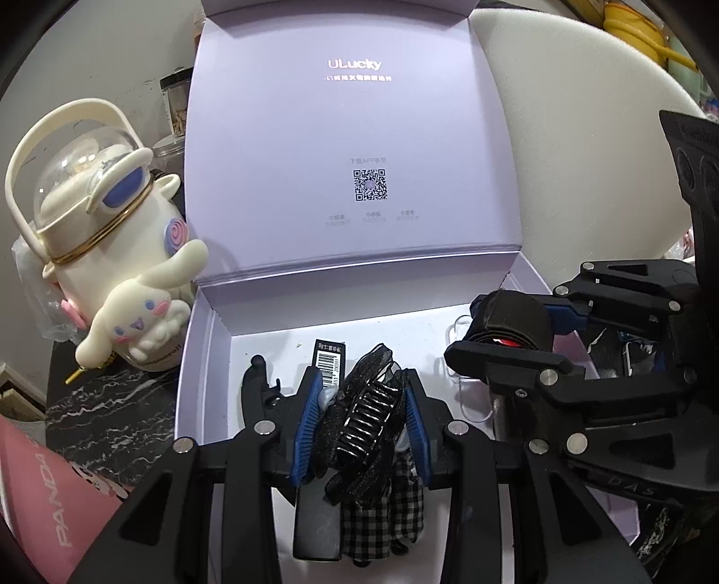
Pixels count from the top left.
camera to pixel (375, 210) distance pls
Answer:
15.3 cm
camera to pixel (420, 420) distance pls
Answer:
8.5 cm
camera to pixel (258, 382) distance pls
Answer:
15.2 cm
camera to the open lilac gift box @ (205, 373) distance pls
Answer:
13.5 cm
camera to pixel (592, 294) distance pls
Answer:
9.2 cm
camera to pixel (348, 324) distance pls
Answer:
19.7 cm
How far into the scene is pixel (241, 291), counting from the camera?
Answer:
15.7 cm
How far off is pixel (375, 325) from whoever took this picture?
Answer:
19.8 cm
